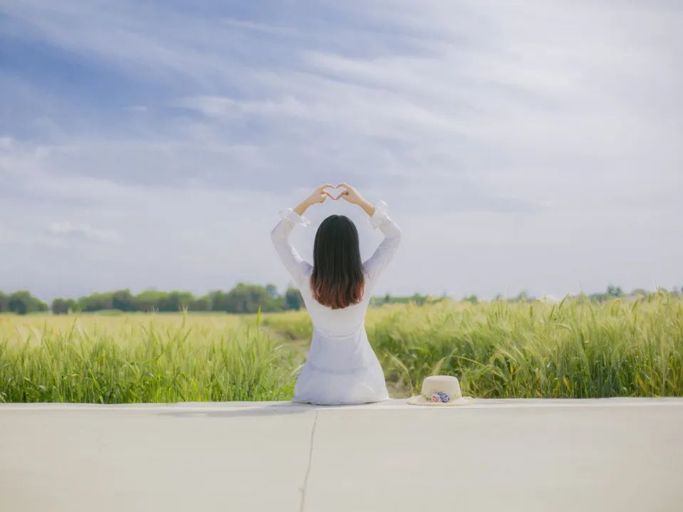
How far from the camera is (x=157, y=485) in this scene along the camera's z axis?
2.47 meters

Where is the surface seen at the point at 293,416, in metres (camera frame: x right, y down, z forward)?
(-0.19, 0.63, 3.04)

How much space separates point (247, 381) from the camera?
4358mm

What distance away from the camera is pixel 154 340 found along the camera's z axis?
4.36 meters

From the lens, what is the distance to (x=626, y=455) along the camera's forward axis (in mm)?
2723

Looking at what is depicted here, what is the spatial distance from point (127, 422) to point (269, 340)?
7.45 ft

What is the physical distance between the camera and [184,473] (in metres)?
2.56

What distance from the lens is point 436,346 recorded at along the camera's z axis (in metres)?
6.01

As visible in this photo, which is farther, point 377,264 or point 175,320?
point 175,320

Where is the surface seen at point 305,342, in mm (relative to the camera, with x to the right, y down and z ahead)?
(-445, 1077, 9673)

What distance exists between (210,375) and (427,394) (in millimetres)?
1474

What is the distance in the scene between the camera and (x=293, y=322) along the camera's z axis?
1033 cm

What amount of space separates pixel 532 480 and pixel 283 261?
1.42 metres

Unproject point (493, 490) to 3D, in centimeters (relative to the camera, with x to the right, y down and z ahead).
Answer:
(47, 73, 243)

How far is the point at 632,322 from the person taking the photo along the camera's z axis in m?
4.48

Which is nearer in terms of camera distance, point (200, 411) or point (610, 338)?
point (200, 411)

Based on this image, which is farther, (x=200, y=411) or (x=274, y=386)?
(x=274, y=386)

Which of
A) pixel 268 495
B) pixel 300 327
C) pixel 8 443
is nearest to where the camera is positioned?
pixel 268 495

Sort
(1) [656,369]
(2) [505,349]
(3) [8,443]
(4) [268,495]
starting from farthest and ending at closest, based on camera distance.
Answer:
(2) [505,349] → (1) [656,369] → (3) [8,443] → (4) [268,495]

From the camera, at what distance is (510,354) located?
441 centimetres

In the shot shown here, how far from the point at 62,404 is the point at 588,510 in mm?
2292

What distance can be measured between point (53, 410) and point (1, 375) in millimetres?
1324

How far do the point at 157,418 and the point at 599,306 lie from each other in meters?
3.28
